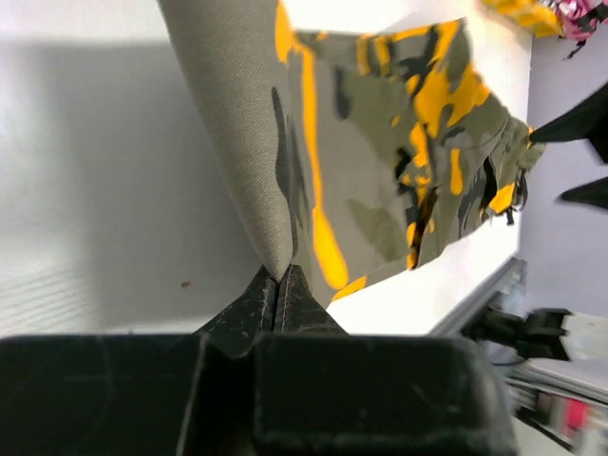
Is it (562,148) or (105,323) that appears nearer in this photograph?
(105,323)

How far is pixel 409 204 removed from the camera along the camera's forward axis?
43.1 cm

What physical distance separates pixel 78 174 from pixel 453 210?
1.487 feet

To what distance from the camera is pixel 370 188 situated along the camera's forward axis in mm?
372

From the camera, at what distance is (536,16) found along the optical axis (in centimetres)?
61.1

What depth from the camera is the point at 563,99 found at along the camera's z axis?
784 mm

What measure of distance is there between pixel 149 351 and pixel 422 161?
1.467ft

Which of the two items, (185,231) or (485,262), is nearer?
(185,231)

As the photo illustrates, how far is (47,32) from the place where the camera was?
18.1cm

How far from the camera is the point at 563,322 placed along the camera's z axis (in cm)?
63.7

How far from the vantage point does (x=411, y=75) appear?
397mm

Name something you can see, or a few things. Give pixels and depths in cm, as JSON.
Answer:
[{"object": "fabric", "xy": [381, 161], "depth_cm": 38.2}]

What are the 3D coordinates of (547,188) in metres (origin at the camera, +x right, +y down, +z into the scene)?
(0.575, -0.099, 0.846)

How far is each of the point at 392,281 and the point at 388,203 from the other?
0.370 feet

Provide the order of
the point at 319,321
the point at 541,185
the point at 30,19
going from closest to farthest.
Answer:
the point at 319,321 → the point at 30,19 → the point at 541,185

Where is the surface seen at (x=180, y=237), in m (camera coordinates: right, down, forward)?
(-0.077, 0.004, 0.247)

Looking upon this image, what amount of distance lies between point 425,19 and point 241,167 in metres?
0.436

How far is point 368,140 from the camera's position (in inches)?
14.21
